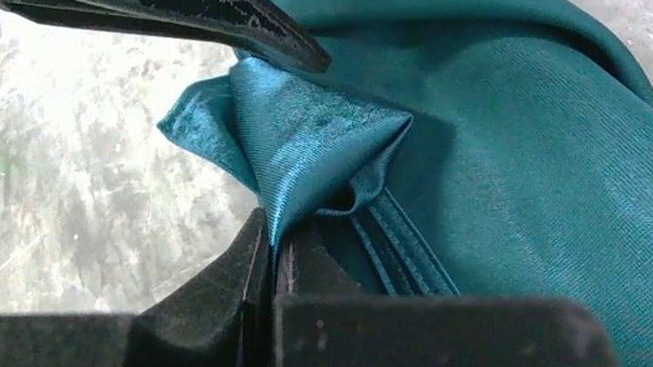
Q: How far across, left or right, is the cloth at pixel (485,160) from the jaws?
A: About 49 mm right.
